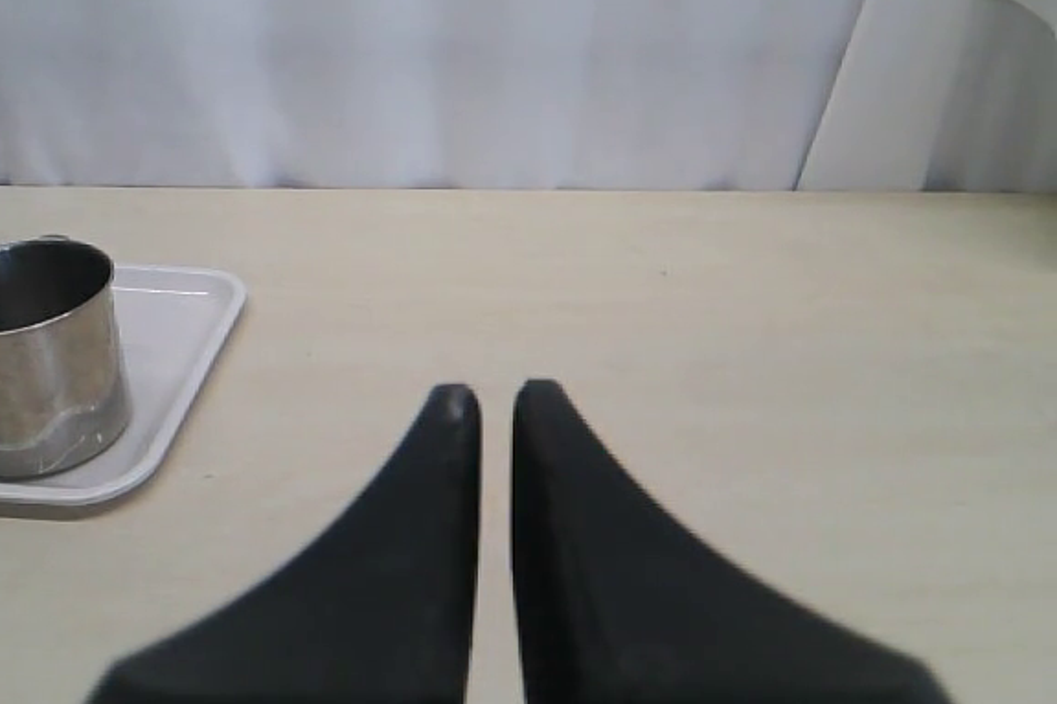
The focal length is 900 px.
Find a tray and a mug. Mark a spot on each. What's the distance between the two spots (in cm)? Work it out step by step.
Tray: pixel (177, 313), depth ≈ 54.1 cm
Mug: pixel (37, 383), depth ≈ 39.0 cm
Difference across the image ≈ 2.1 cm
Depth difference = 54.1 − 39.0 = 15.1 cm
Distance = √(difference across the image² + depth difference²) = √(2.1² + 15.1²) = 15.2 cm
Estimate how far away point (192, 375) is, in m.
0.471
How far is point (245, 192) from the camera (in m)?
0.707
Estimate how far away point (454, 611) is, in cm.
6.6
